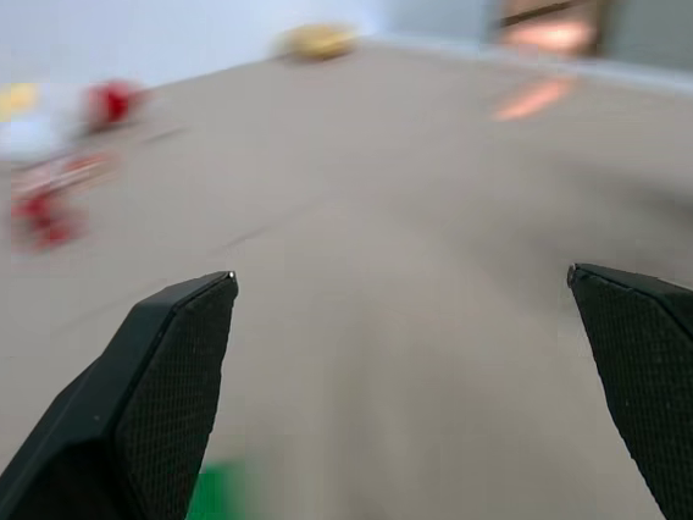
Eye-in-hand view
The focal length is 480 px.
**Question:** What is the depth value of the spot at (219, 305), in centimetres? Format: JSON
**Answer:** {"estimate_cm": 9.2}

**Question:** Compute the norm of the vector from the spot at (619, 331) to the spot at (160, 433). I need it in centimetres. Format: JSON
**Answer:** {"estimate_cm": 7.5}

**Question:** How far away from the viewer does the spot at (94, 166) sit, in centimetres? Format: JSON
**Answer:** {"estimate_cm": 44.0}

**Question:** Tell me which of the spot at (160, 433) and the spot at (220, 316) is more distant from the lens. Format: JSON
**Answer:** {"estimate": "spot at (220, 316)"}

